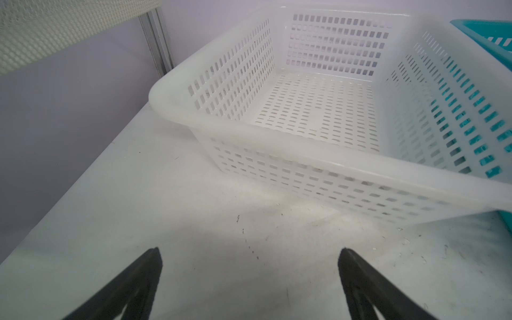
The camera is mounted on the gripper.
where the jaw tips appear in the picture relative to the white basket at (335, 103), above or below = below
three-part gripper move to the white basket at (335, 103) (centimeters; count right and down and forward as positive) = [14.1, -2.9, 23.9]
